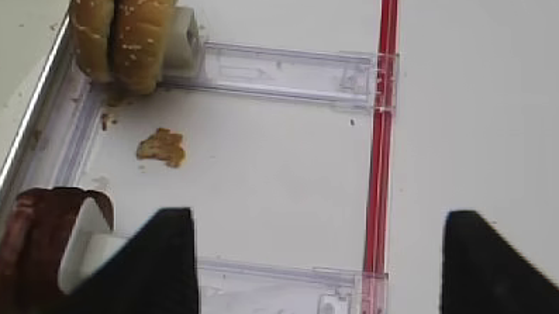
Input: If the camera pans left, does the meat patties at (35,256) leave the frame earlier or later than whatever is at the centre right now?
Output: later
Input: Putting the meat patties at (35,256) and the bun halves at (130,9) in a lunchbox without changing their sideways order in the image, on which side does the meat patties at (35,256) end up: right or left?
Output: left
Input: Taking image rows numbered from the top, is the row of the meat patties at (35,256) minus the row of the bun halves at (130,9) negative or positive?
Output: positive
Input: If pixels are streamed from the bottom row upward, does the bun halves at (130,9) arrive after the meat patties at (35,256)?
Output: yes
